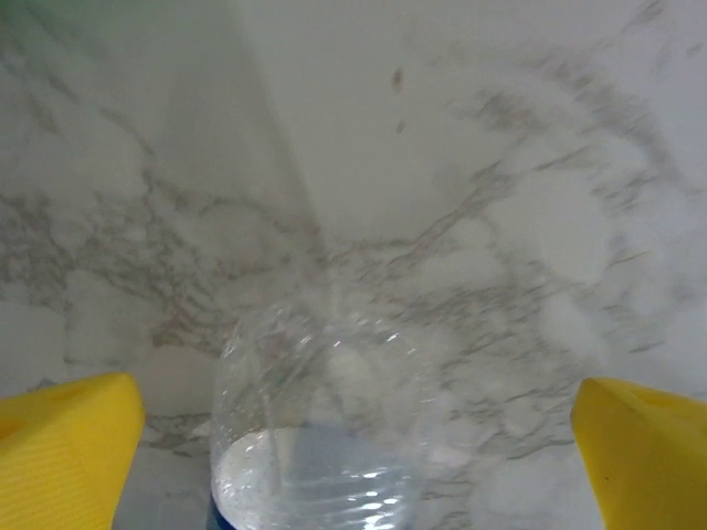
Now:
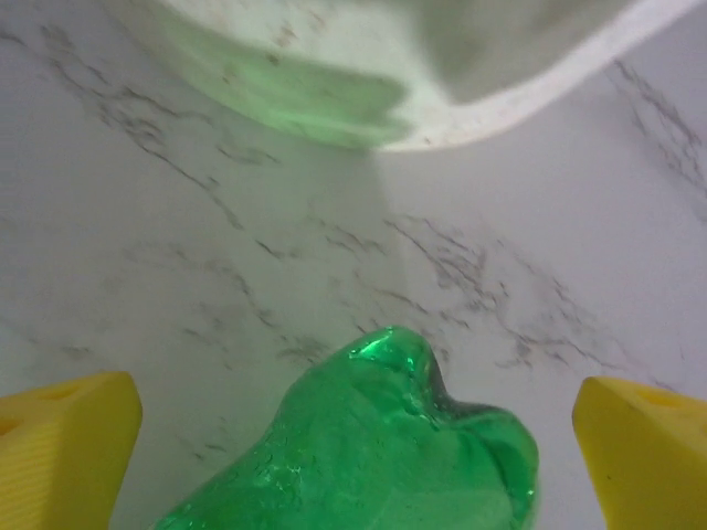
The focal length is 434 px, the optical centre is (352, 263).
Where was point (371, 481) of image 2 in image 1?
out of view
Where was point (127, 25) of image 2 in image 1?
out of view
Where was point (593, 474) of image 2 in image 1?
on the gripper
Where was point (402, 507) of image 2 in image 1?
out of view
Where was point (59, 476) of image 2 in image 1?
on the gripper
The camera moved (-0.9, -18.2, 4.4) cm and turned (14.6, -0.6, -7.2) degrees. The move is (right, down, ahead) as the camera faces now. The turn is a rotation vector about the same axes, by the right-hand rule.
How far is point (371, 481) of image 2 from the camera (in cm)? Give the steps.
In image 1: out of view, so can't triangulate
Estimated depth ≈ 8.4 cm
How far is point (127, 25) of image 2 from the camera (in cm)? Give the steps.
In image 1: out of view, so can't triangulate
Estimated depth ≈ 13.4 cm
